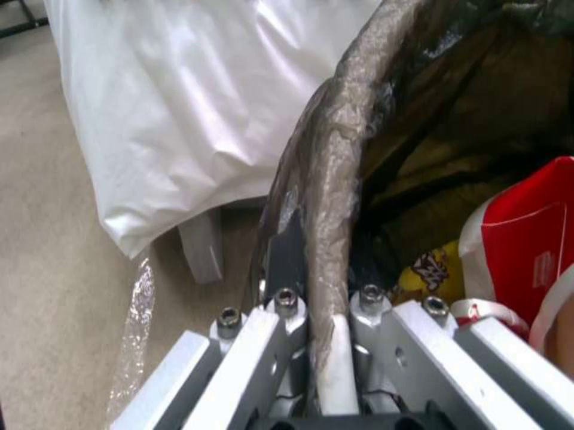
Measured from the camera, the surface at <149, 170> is 32.3 cm away.
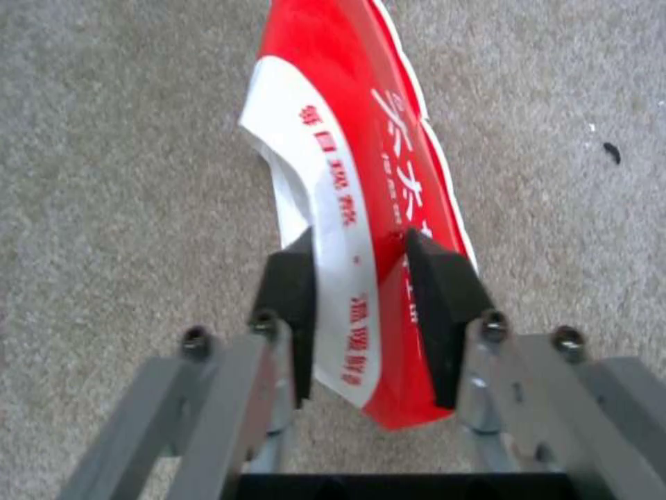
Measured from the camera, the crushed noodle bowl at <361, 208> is 11.9 cm away.
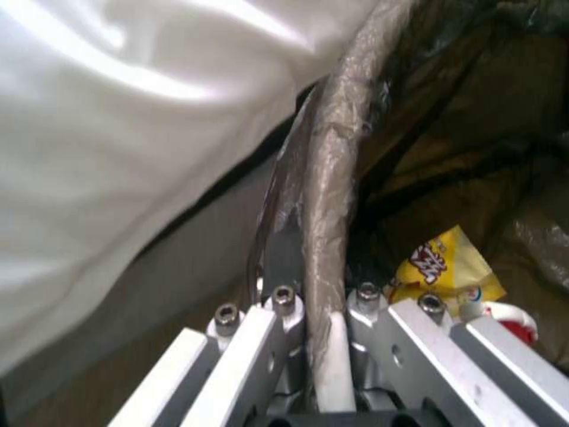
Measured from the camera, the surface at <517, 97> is 19.1 cm away.
